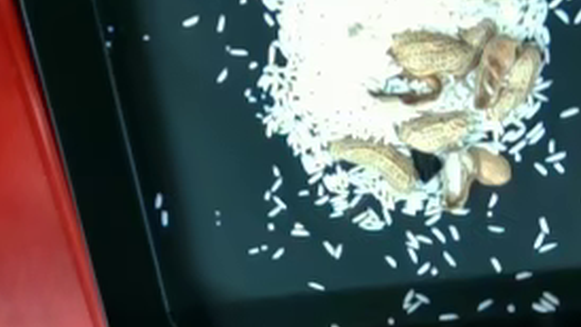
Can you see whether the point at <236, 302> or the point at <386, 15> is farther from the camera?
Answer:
the point at <236, 302>
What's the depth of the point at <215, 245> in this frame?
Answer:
11.1 inches
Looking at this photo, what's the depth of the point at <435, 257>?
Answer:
10.7 inches
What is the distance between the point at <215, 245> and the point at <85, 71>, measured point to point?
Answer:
3.4 inches
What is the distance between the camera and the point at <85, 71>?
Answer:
10.2 inches
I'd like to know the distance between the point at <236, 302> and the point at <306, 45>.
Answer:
4.3 inches
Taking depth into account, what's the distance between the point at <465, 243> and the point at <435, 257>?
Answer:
0.5 inches
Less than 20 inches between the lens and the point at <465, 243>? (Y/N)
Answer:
Y
